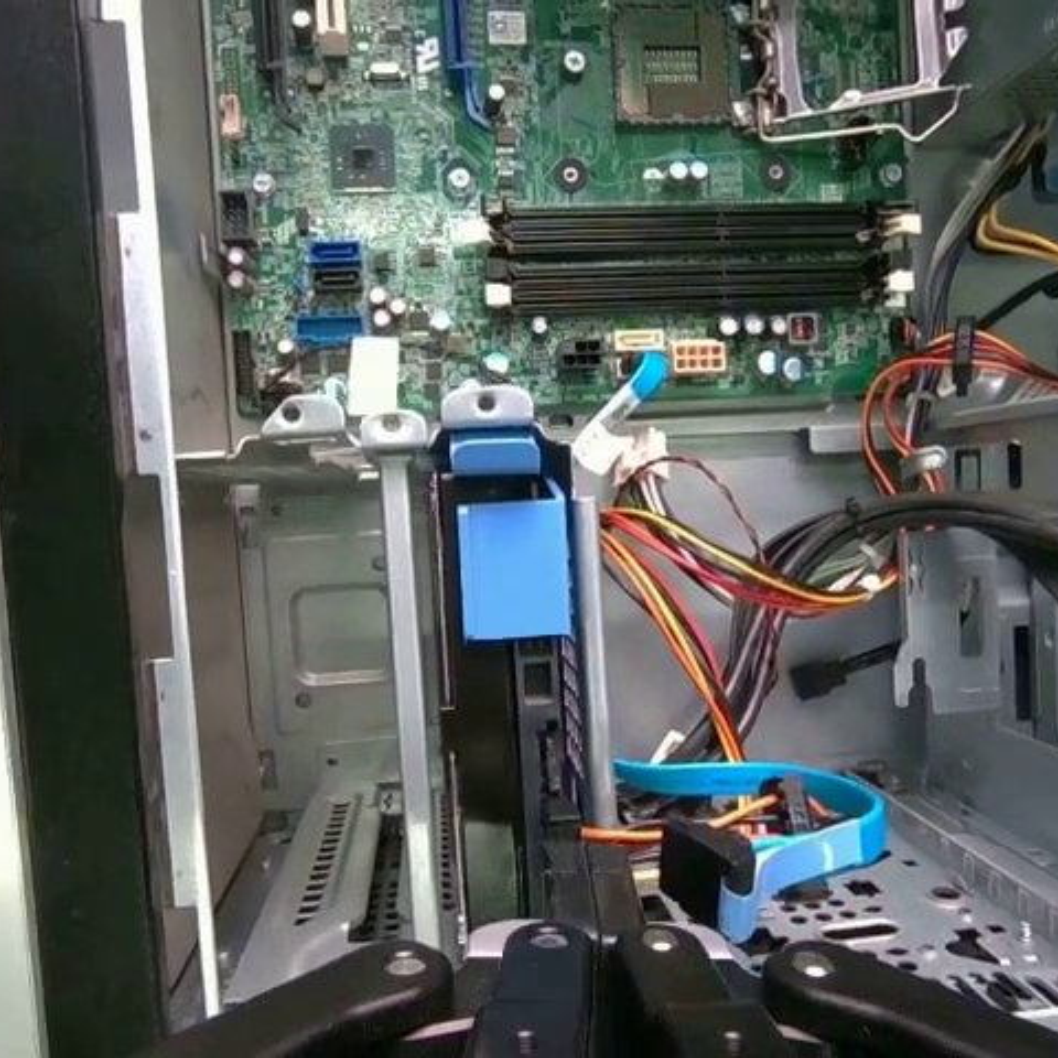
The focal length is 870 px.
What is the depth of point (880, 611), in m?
0.335
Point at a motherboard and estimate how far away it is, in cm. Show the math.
Position in the image: (525, 192)
Endpoints: (220, 208), (890, 203)
Size in the image = √((890 − 220)² + (208 − 203)²) = 670 px
True size ≈ 23.0 cm
Distance from the camera = focal length × true size / size in the image = 870 × 23.0 / 670 = 29.9 cm
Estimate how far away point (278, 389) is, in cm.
29.3
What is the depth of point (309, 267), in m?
0.294
